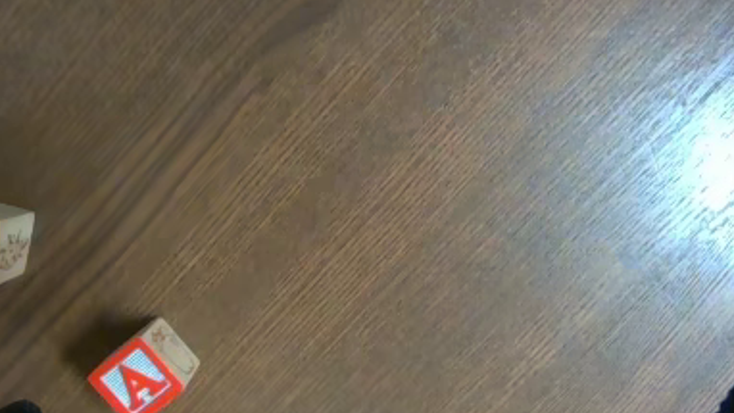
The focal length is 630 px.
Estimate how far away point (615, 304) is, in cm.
29.5
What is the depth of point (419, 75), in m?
0.280
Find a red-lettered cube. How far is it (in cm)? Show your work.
Pixel: (145, 371)
Edges: (123, 347), (170, 401)
Size in pixels = √((170 − 123)² + (401 − 347)²) = 72 px
Real size ≈ 3.0 cm
Depth = focal length × real size / size in pixels = 630 × 3.0 / 72 = 26.2 cm
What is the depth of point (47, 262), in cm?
28.5
